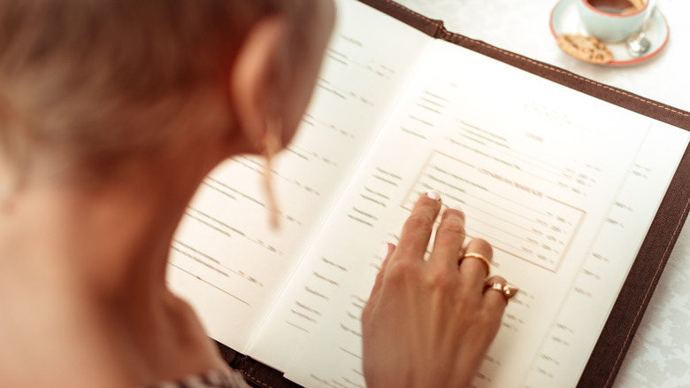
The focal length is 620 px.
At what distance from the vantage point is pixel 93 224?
0.31 metres

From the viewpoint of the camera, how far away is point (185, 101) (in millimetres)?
277

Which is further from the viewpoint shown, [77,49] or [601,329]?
[601,329]

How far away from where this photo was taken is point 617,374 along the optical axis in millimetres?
527

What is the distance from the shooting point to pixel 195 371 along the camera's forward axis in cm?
38

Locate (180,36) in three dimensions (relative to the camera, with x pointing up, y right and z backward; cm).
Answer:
(6, -7, -25)

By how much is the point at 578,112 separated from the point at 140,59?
499 mm

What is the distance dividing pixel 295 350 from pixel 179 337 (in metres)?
0.17

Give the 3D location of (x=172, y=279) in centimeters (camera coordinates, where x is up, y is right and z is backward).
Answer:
(-8, -17, -60)

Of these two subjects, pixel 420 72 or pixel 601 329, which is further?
pixel 420 72

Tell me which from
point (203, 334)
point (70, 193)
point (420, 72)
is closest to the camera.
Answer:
point (70, 193)

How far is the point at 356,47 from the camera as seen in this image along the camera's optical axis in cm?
69

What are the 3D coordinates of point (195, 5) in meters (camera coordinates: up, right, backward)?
(0.08, -0.06, -0.25)

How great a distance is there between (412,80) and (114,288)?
0.43 metres

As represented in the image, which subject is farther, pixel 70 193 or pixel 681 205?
pixel 681 205

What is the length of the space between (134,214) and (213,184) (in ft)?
1.02

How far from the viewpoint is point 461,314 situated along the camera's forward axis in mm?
508

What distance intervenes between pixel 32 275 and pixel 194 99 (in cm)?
13

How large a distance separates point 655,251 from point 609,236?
1.6 inches

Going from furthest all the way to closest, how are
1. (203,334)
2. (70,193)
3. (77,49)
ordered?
(203,334) → (70,193) → (77,49)

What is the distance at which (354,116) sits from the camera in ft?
2.13

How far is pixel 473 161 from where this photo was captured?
614mm

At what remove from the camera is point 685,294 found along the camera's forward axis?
0.56m
